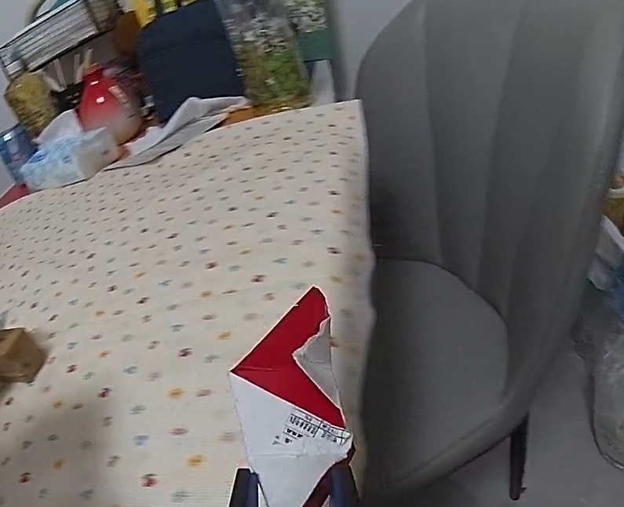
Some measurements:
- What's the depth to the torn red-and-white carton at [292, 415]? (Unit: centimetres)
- Depth: 13.3 cm.
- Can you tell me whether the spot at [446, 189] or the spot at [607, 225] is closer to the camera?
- The spot at [446, 189] is the nearer one.
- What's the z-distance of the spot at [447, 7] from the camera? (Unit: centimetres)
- The spot at [447, 7] sits about 62.6 cm away.
